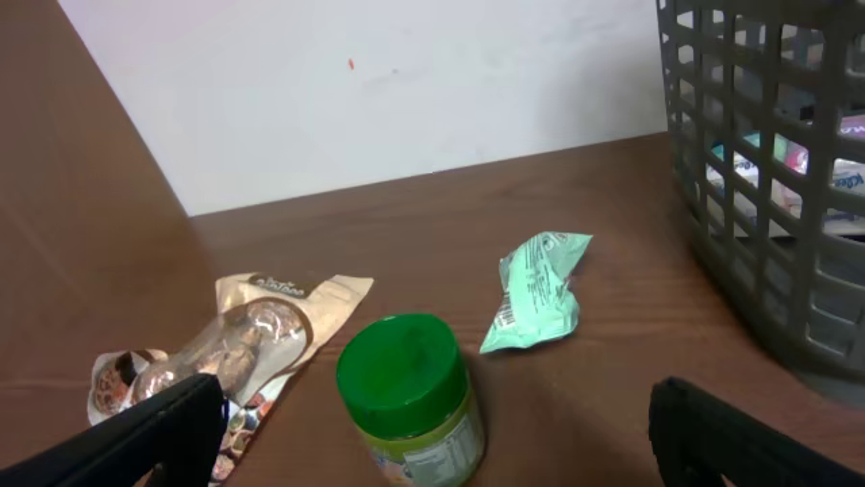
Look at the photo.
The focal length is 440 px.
**Is the green-lidded jar currently positioned left of the claw?**
yes

**From the gripper's fingertips, is the mint packet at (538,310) farther than 9 cm away in a straight line?**
yes

**Advancing 20 cm: do the gripper fingertips stop short of the green-lidded jar?**
no

